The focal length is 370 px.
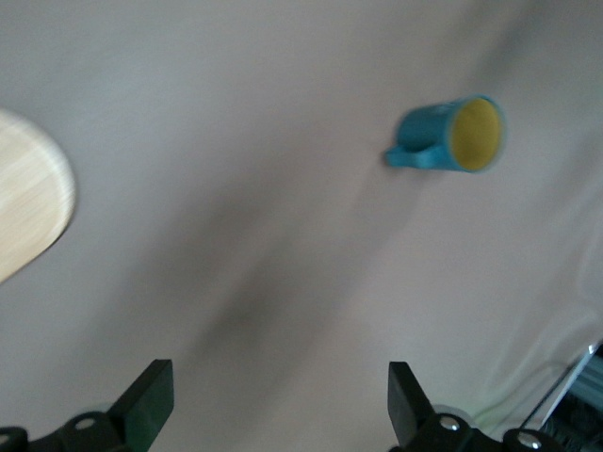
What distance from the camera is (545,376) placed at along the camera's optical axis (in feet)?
2.180

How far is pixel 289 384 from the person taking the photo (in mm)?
456

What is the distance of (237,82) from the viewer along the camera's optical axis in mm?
368

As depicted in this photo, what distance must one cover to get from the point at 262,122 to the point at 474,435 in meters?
0.344

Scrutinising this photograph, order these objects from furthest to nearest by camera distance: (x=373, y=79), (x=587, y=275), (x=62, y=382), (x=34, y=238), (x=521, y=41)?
(x=587, y=275), (x=521, y=41), (x=373, y=79), (x=62, y=382), (x=34, y=238)

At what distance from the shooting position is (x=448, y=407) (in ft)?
1.890

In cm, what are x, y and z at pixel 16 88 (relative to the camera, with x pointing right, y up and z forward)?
(-24.1, 11.8, 30.3)

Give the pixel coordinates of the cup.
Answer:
(452, 137)

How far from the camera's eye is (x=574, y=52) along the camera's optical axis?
54.4 cm

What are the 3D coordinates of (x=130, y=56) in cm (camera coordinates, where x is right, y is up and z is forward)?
(-15.8, 15.8, 32.9)

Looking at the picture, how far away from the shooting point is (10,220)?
31.3 cm

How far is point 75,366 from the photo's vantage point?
14.10 inches

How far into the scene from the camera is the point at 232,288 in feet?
1.330

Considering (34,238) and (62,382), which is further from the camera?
(62,382)

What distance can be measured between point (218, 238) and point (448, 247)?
1.061ft

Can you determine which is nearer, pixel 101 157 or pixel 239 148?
pixel 101 157

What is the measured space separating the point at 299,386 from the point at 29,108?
1.339 ft

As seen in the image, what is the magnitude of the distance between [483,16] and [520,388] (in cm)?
60.4
